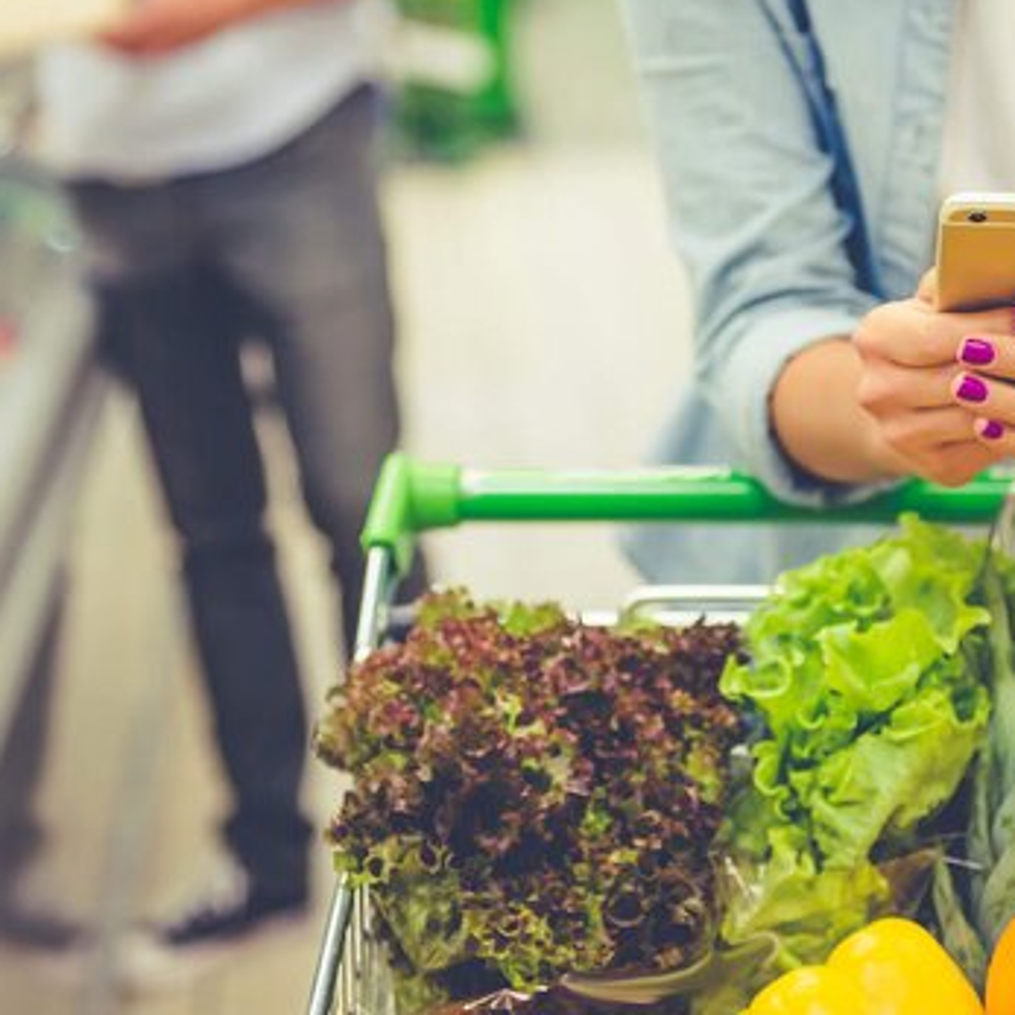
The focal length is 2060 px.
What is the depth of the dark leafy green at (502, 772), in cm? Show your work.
Opposite edges: (315, 737), (742, 737)
True size ≈ 23.8 cm
Apparent size = 742 − 315 = 427 px
Depth = focal length × true size ÷ apparent size = 2060 × 23.8 ÷ 427 = 114.8 cm
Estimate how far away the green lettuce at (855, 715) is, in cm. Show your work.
Opposite edges: (824, 556), (824, 953)
True size ≈ 23.2 cm
Apparent size = 953 − 556 = 397 px
Depth = focal length × true size ÷ apparent size = 2060 × 23.2 ÷ 397 = 120.4 cm
